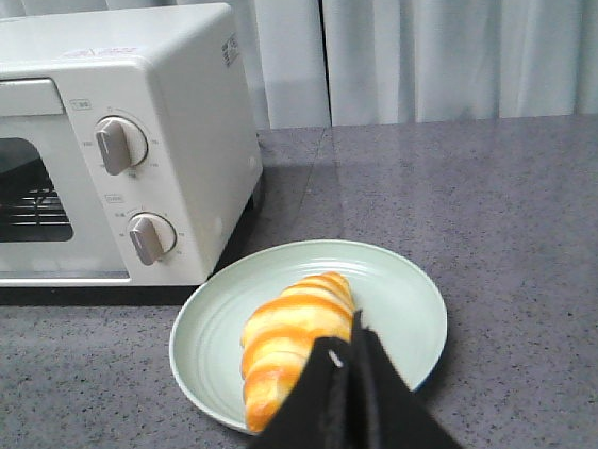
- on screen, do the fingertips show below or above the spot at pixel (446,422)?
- In the image, the fingertips are above the spot at pixel (446,422).
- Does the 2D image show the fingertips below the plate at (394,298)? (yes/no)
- Yes.
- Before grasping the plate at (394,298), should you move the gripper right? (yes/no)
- Yes
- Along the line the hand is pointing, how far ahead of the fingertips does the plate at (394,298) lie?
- Still 270 mm.
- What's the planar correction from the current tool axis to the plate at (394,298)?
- It's 40 mm to the right and 123 mm down.
